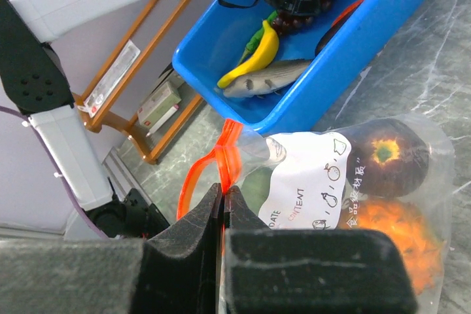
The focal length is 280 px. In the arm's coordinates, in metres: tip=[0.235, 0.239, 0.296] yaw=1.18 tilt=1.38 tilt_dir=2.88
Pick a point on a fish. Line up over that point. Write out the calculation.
Fish: at (275, 74)
Spot straight below the gripper: (358, 255)
Gap right in the picture ≈ -0.076 m
Gap up in the picture ≈ 0.306 m
Picture right, in the arm's axes = (cos(yaw), sin(yaw)) = (cos(1.18), sin(1.18)) = (0.381, 0.925)
Picture up, in the arm's axes = (-sin(yaw), cos(yaw)) = (-0.925, 0.381)
Move = gap right × picture right + gap up × picture up = -0.076 × (0.381, 0.925) + 0.306 × (-0.925, 0.381) = (-0.312, 0.046) m
New position = tip + move = (0.235, 0.239) + (-0.312, 0.046) = (-0.077, 0.285) m
Distance to move = √((-0.312)² + 0.046²) = 0.315 m
Lined up before moving (within 0.02 m)? 0.315 ≥ 0.02, so no
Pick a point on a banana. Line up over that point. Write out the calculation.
Banana: at (257, 55)
Spot straight below the gripper: (358, 255)
Gap right in the picture ≈ -0.106 m
Gap up in the picture ≈ 0.366 m
Picture right, in the arm's axes = (cos(yaw), sin(yaw)) = (cos(1.18), sin(1.18)) = (0.381, 0.925)
Picture up, in the arm's axes = (-sin(yaw), cos(yaw)) = (-0.925, 0.381)
Move = gap right × picture right + gap up × picture up = -0.106 × (0.381, 0.925) + 0.366 × (-0.925, 0.381) = (-0.379, 0.041) m
New position = tip + move = (0.235, 0.239) + (-0.379, 0.041) = (-0.144, 0.280) m
Distance to move = √((-0.379)² + 0.041²) = 0.381 m
Lined up before moving (within 0.02 m)? 0.381 ≥ 0.02, so no
